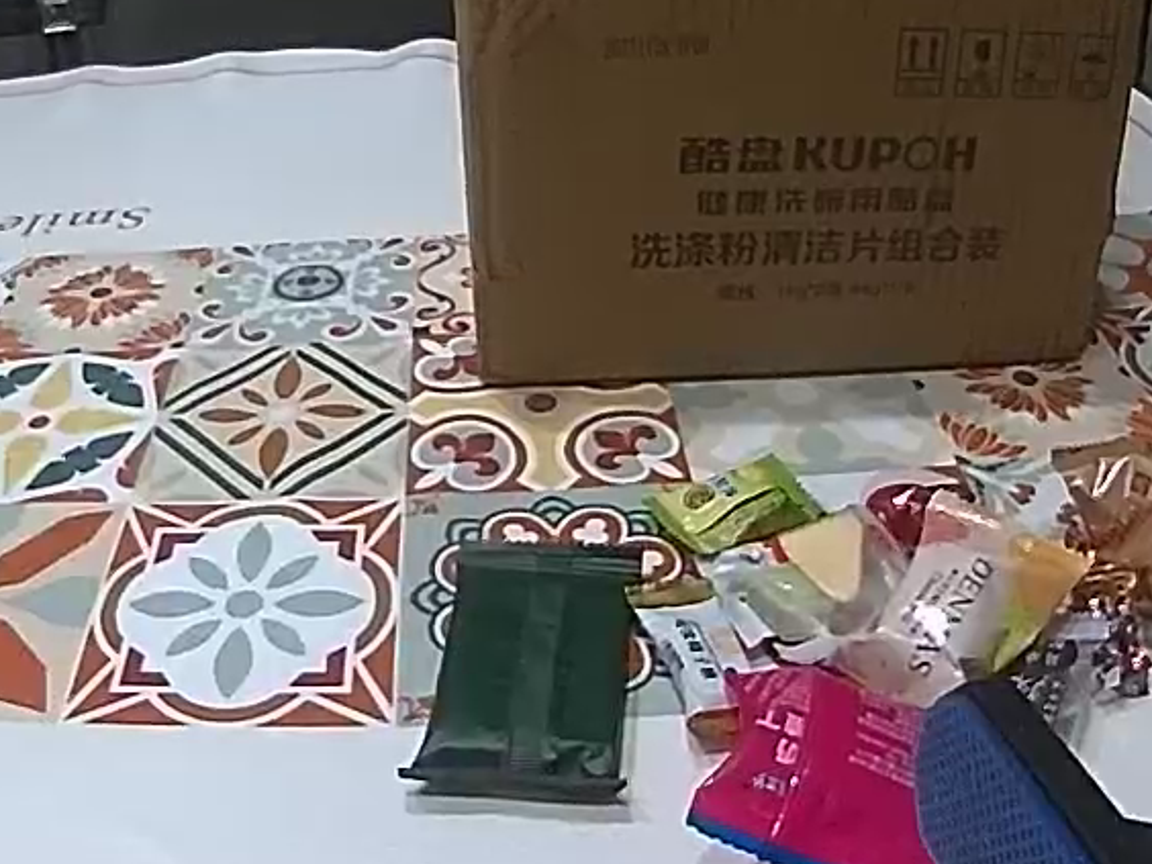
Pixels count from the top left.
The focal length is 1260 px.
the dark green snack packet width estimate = 4.6 cm.
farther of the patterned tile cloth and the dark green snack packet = The patterned tile cloth.
